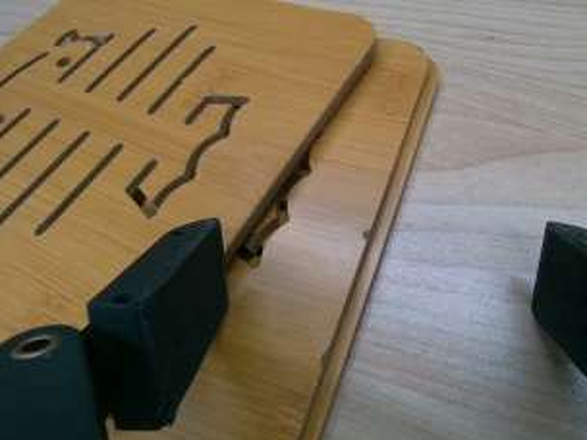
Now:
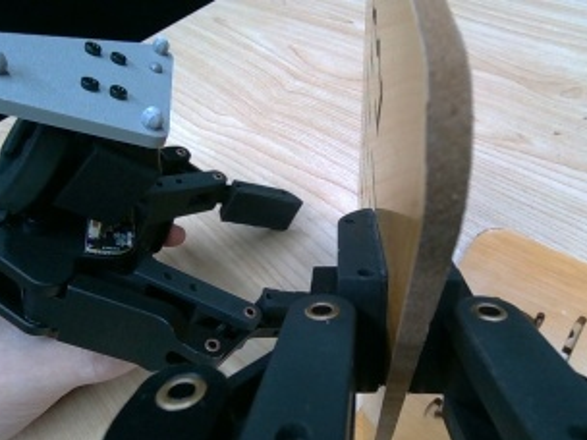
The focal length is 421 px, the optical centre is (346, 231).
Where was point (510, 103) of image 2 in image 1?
out of view
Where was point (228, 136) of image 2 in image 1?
out of view
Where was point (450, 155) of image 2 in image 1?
moved
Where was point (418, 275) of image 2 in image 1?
moved
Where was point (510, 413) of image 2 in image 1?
on the gripper
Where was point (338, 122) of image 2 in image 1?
out of view
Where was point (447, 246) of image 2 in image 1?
moved
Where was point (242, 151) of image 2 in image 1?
out of view
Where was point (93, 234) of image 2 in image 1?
moved
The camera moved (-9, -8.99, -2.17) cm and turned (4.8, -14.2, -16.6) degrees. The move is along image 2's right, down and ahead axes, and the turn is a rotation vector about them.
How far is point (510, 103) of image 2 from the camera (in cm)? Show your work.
Same point in image 1: out of view, so can't triangulate
Estimated depth ≈ 28.2 cm
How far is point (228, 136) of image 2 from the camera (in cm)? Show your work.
Same point in image 1: out of view, so can't triangulate
Estimated depth ≈ 30.7 cm
